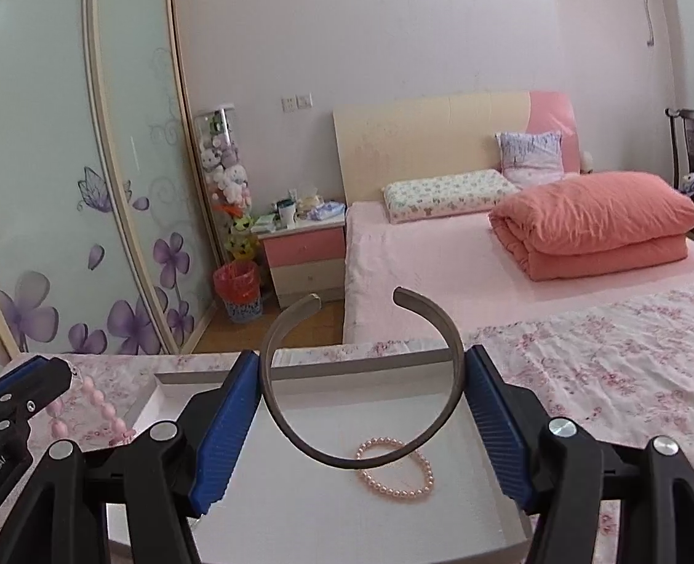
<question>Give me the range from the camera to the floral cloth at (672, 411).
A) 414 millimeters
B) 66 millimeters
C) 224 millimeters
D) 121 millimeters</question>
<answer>C</answer>
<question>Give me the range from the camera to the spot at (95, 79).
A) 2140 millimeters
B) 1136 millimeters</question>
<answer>B</answer>
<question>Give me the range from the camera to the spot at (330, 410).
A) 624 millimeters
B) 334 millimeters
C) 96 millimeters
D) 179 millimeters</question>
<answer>B</answer>
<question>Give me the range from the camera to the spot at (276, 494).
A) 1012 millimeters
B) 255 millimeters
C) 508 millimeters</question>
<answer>B</answer>
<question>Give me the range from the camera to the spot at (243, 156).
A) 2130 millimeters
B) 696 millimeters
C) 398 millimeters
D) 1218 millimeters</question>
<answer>A</answer>
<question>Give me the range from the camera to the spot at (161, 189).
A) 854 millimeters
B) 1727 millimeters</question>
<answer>B</answer>
